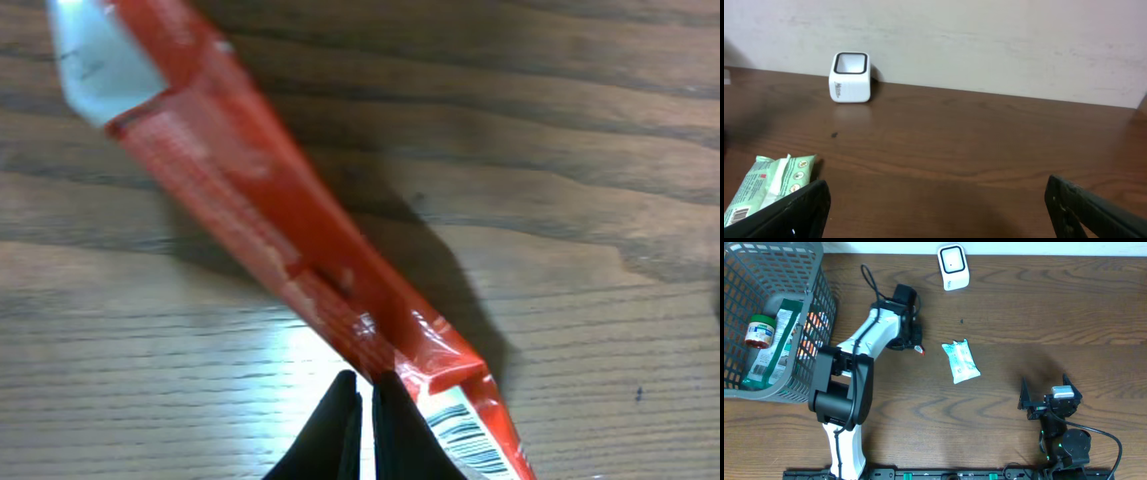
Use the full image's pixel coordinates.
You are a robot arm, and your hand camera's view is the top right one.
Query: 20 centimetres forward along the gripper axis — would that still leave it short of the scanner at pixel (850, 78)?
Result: yes
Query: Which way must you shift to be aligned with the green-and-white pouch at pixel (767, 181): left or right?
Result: left
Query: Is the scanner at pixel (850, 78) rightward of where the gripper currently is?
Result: no
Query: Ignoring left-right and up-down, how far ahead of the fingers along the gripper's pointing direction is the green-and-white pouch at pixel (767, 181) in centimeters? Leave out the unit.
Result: 13.0
